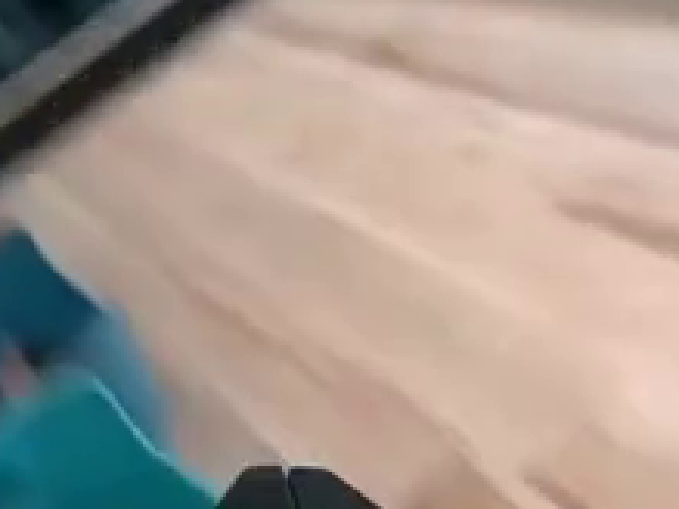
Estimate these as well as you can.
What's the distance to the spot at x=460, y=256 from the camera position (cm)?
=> Around 38.4 centimetres.
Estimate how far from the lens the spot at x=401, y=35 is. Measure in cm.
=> 56.6 centimetres from the camera.
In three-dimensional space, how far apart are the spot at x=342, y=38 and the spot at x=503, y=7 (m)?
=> Roughly 0.106 metres.
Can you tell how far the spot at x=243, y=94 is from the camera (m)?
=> The depth is 0.606 metres.
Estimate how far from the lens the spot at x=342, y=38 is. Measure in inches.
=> 23.8 inches or so.
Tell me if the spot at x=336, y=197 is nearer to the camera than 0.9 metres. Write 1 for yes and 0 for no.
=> 1
